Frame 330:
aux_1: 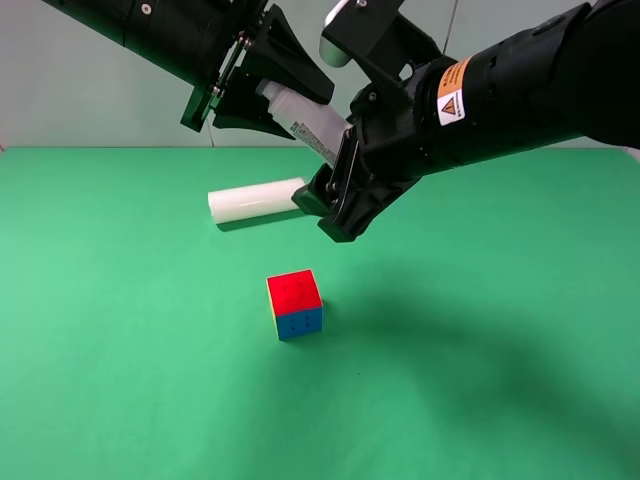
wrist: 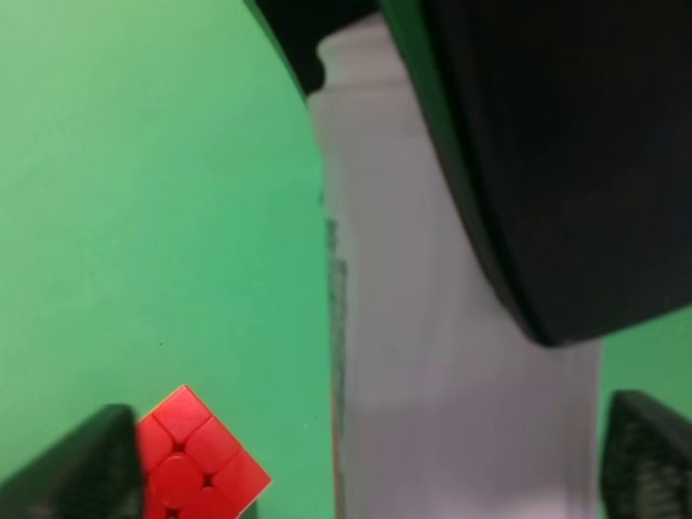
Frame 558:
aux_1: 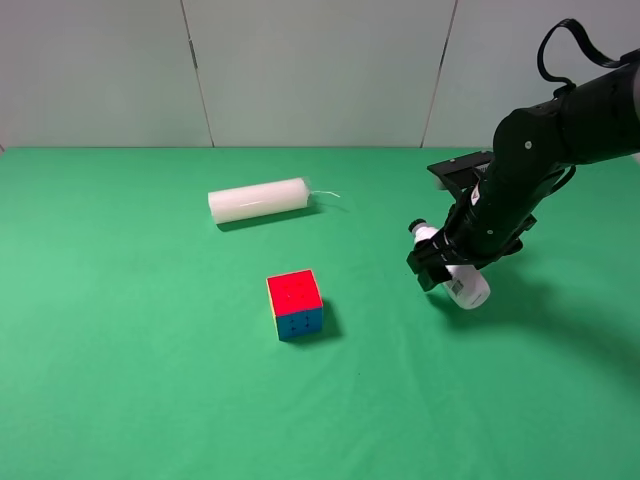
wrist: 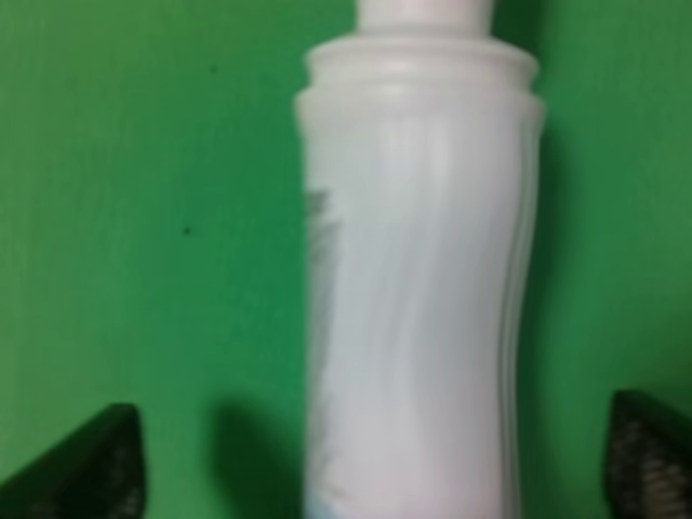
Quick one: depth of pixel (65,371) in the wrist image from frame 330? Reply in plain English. 0.316 meters from the camera.
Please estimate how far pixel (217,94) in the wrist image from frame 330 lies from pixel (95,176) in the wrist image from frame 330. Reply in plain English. Approximately 0.097 meters.
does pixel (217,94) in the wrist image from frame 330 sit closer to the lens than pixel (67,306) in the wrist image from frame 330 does No
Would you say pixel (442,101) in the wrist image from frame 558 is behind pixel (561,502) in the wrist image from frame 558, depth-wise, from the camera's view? No
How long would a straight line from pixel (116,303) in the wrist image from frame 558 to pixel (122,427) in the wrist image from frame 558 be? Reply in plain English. The distance is about 0.048 meters.
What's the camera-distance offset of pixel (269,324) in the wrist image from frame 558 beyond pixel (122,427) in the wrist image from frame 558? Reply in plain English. About 0.043 meters.
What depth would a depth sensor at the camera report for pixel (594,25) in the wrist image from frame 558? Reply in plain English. I'd estimate 0.142 meters.
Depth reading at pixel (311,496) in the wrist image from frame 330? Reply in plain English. Roughly 0.328 meters.
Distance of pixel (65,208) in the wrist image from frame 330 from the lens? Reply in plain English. Approximately 0.351 meters.
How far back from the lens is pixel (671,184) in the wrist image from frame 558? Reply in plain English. 0.148 meters, roughly.
